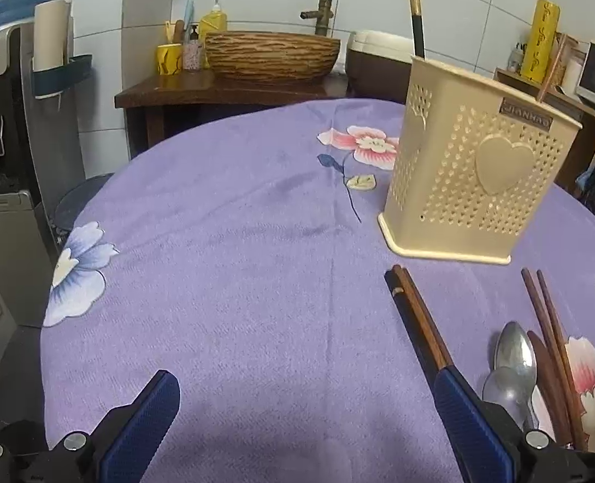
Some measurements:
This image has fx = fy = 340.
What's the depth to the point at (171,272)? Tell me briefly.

Close to 224 mm.

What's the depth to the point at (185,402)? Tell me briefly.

Close to 151 mm.

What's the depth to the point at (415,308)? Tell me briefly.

Close to 217 mm.

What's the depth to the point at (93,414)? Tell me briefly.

Close to 135 mm.

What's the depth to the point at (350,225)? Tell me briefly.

Close to 294 mm.

